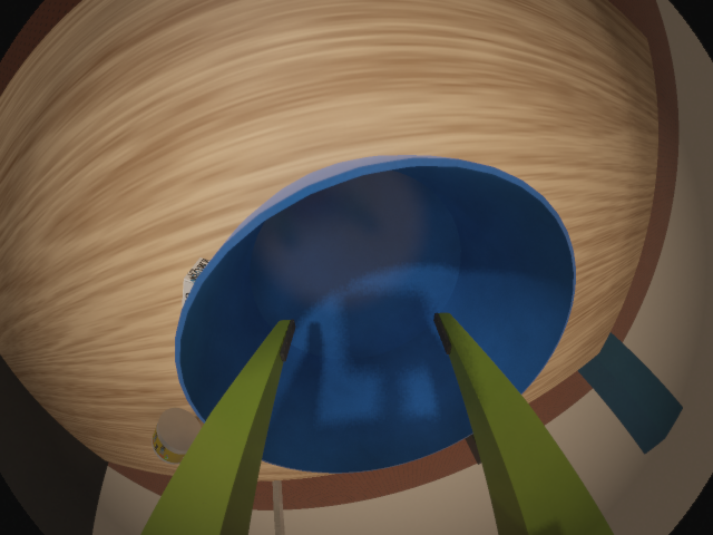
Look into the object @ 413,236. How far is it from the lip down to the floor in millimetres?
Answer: about 89 mm
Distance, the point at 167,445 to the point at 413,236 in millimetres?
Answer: about 287 mm
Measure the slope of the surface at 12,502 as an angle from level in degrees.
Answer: about 90°
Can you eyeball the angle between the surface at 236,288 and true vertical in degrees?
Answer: about 8°
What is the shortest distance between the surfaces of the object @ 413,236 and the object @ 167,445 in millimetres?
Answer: about 155 mm
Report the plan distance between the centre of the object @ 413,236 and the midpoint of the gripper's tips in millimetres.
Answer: about 15 mm
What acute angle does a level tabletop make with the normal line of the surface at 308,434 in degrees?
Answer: about 3°
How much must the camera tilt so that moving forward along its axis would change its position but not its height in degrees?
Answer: about 61°
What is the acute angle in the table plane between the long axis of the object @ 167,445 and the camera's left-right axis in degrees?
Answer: about 49°
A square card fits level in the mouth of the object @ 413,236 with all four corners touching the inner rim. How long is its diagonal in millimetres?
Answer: about 158 mm
